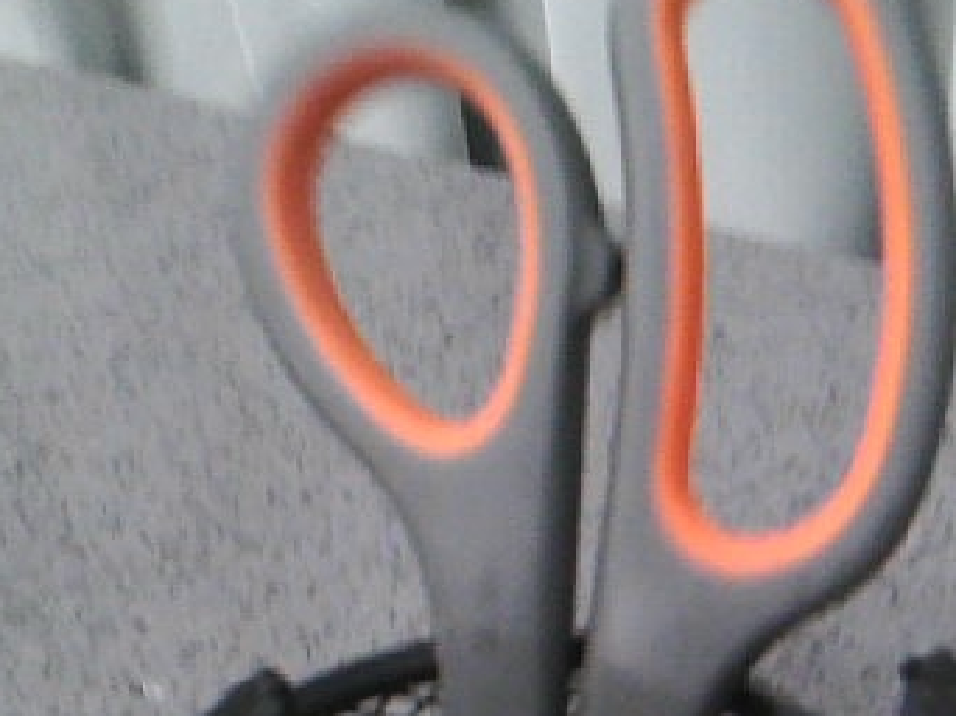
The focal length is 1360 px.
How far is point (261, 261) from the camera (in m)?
0.134
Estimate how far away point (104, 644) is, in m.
0.281
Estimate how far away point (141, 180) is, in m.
0.427
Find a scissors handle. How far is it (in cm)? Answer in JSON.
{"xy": [482, 485], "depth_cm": 13.2}
